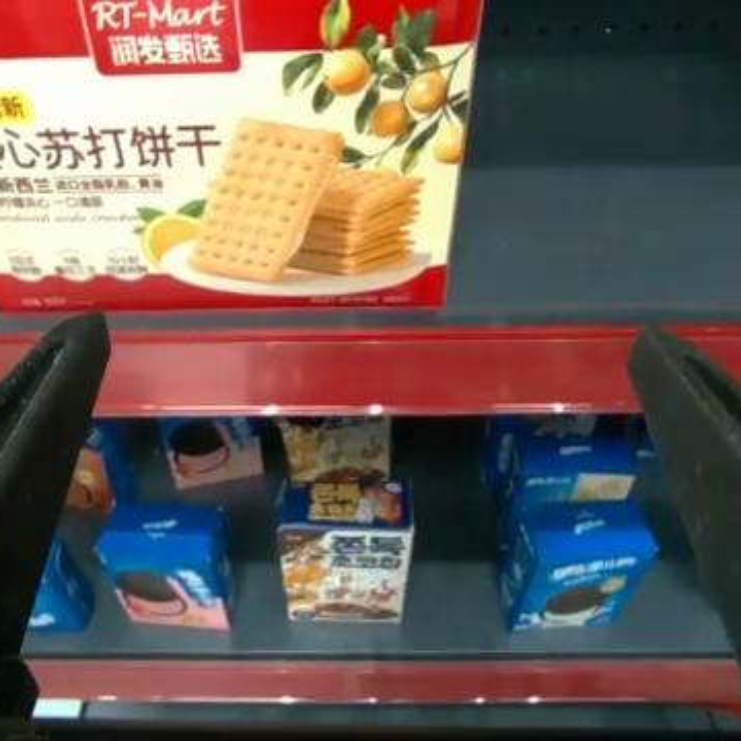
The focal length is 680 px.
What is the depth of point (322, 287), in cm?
29.7
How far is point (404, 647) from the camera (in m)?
0.611
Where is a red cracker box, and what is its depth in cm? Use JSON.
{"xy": [194, 151], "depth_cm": 25.1}
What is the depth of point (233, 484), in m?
0.722
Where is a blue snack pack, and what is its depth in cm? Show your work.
Position in the image: (583, 548)
Opposite edges: (501, 568), (651, 560)
Span in the image = √((651 − 501)² + (568 − 560)²) = 150 px
Physical span ≈ 12.3 cm
Depth = focal length × physical span ÷ span in the image = 680 × 12.3 ÷ 150 = 55.8 cm
